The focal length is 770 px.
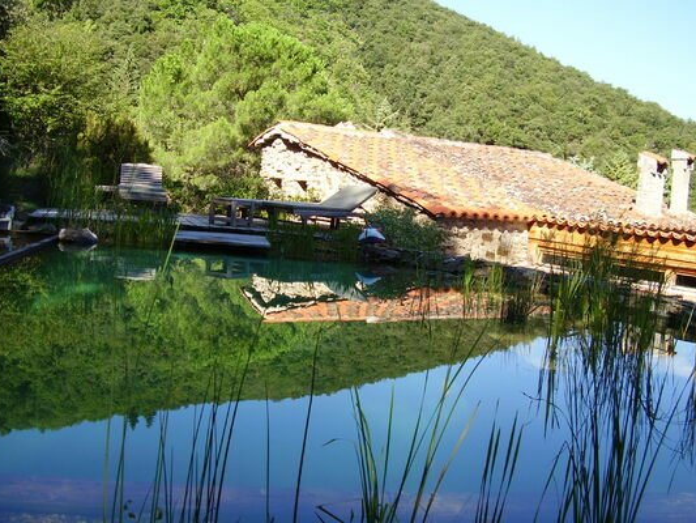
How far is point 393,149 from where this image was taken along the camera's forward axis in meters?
17.6

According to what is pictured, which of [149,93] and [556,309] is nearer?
[556,309]

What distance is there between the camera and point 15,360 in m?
4.24

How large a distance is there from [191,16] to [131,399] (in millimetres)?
26406

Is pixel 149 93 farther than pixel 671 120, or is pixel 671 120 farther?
pixel 671 120

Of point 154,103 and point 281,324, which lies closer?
point 281,324

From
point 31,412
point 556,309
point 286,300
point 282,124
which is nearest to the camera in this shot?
point 31,412

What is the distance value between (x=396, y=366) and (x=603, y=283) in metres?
1.40

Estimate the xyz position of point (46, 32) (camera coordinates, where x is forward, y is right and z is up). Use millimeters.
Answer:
(20554, -7968, 6054)

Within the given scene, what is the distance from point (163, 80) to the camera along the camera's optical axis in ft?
67.6

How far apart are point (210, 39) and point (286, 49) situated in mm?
1972

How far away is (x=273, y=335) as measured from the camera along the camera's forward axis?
18.2 feet

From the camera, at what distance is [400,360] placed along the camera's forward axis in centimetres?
518

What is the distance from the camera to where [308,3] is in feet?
103

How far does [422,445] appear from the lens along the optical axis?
3.63m

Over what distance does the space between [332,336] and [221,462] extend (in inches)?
107

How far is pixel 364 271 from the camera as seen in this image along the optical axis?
1033 centimetres

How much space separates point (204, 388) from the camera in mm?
3968

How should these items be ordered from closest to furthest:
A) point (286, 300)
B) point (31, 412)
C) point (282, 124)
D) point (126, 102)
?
point (31, 412)
point (286, 300)
point (282, 124)
point (126, 102)

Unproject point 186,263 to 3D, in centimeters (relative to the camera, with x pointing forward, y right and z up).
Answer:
(949, -198, -2)

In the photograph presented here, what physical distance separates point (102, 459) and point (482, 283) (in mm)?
5468

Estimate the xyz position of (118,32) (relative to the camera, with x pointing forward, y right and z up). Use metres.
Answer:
(27.82, -8.23, 8.21)

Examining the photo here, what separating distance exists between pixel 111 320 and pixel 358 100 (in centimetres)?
2398
